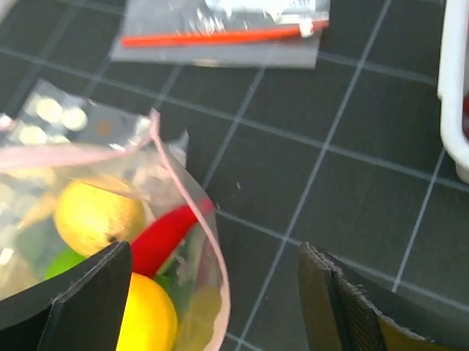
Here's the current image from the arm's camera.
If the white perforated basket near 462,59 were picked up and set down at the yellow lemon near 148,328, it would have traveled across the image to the left.
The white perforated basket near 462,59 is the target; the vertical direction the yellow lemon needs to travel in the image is up.
